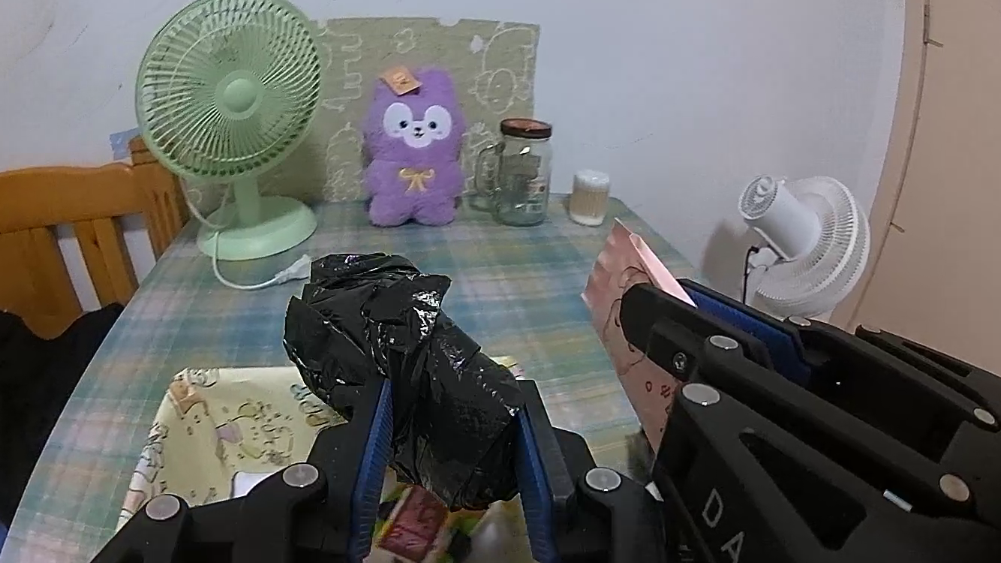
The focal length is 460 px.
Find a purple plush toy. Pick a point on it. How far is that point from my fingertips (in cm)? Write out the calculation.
Where the fingertips would meet: at (445, 390), depth ≈ 13.1 cm
Purple plush toy: at (413, 132), depth ≈ 59.9 cm
Ahead = object depth - fingertip depth = 59.9 - 13.1 = 46.8 cm
Right of the fingertips ≈ -4.3 cm
Down from the fingertips ≈ -21.8 cm
Distance = √(ahead² + right² + down²) = √(46.8² + (-4.3)² + (-21.8)²) = 51.8 cm
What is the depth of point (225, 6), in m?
0.38
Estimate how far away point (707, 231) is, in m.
0.87
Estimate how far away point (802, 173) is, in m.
0.83
